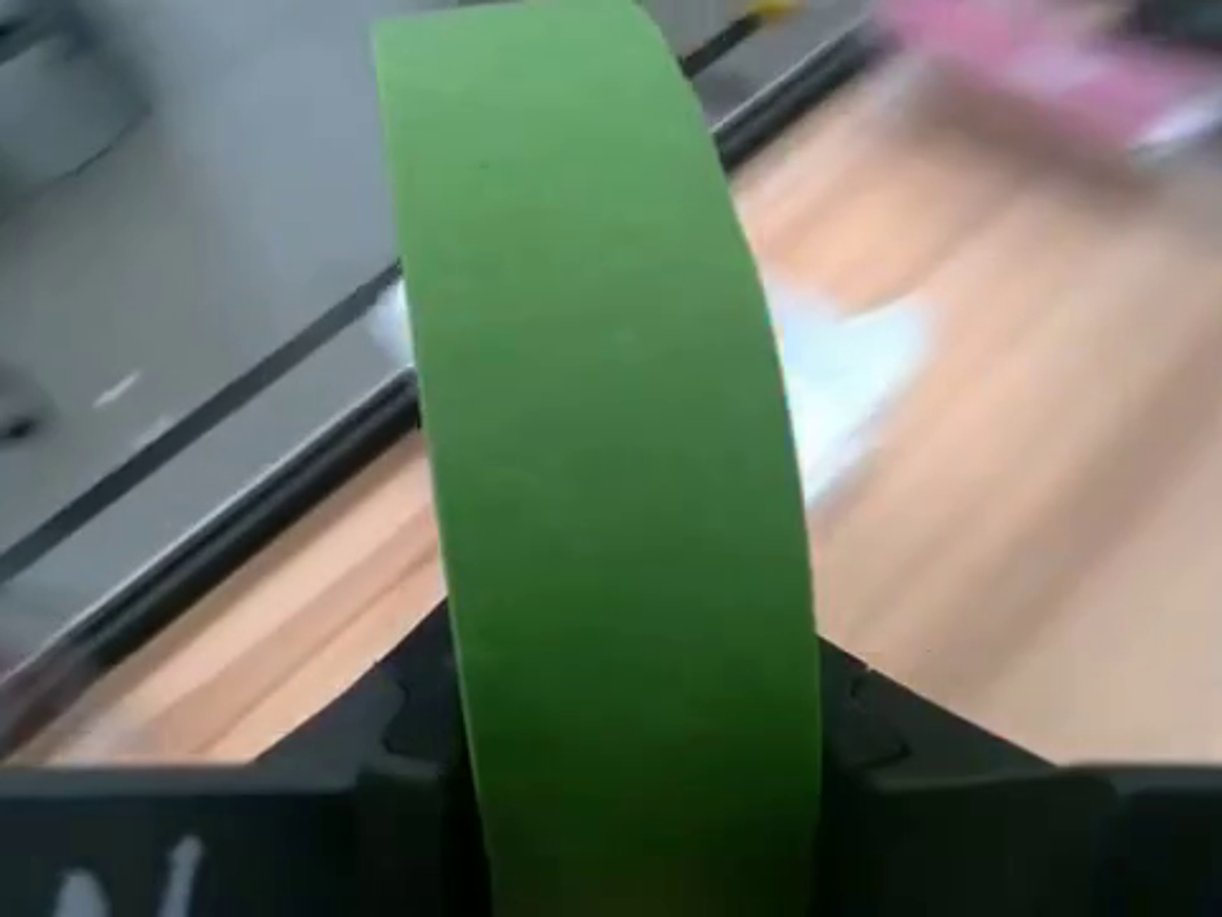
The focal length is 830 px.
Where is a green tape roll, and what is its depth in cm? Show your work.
Position in the image: (612, 462)
Edge pixels: (436, 487), (789, 438)
Apparent size = √((789 − 436)² + (487 − 438)²) = 356 px
True size ≈ 2.7 cm
Distance = focal length × true size / apparent size = 830 × 2.7 / 356 = 6.3 cm
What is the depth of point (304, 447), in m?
0.424
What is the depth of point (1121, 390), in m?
0.375
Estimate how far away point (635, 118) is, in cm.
7.1
